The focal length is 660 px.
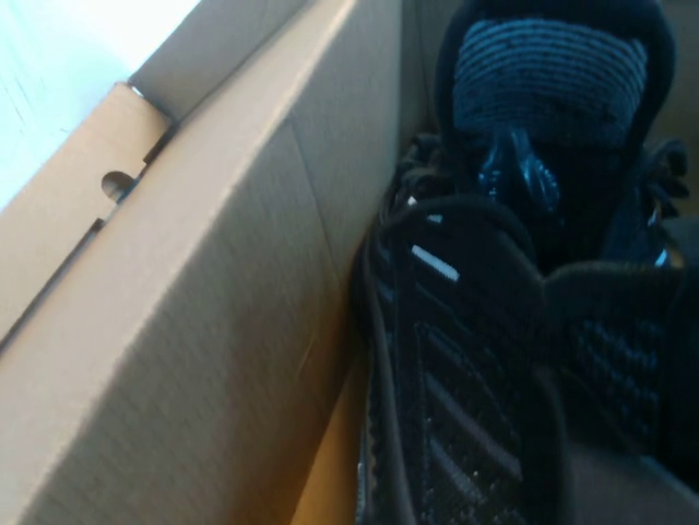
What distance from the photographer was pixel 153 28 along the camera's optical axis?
1.277ft

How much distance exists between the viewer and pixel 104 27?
36.8 centimetres

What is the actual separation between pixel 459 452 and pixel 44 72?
0.338 m

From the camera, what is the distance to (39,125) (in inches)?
13.71

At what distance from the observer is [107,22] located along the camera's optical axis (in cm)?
37.0

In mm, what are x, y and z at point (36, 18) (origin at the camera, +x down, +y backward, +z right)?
(-127, -334, -155)

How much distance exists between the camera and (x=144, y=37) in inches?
15.27

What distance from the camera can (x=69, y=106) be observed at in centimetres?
36.1

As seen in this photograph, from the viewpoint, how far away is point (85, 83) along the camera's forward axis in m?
0.367

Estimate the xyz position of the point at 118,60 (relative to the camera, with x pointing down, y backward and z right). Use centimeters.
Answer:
(-12.0, -38.0, -13.0)

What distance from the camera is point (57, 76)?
0.350 meters
